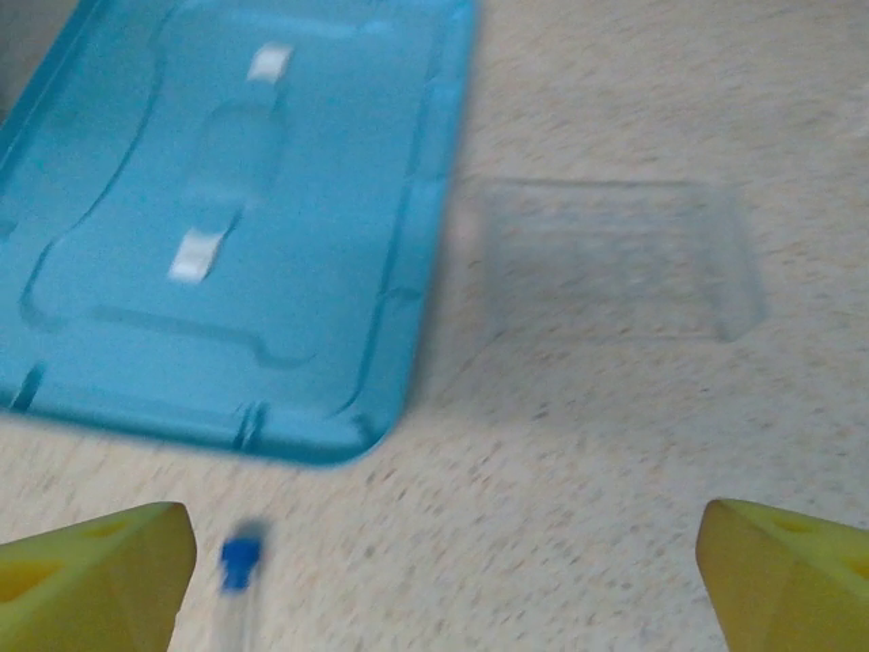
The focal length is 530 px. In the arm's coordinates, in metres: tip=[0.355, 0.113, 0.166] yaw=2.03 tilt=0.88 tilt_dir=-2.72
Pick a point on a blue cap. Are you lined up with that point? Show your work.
Blue cap: at (239, 556)
Going straight down, the gripper lands at: (427, 551)
Offset right in the image ≈ -0.080 m
Offset up in the image ≈ -0.002 m
Image right, in the arm's axes = (cos(yaw), sin(yaw)) = (cos(2.03), sin(2.03)) = (-0.443, 0.896)
Image up, in the arm's axes = (-sin(yaw), cos(yaw)) = (-0.896, -0.443)
Move = offset right × image right + offset up × image up = -0.080 × (-0.443, 0.896) + (-0.002) × (-0.896, -0.443) = (0.037, -0.071) m
Target = tip + move = (0.355, 0.113) + (0.037, -0.071) = (0.392, 0.042) m
Distance to move = √(0.037² + (-0.071)²) = 0.080 m
Lined up (within 0.02 m)? 0.080 ≥ 0.02, so no
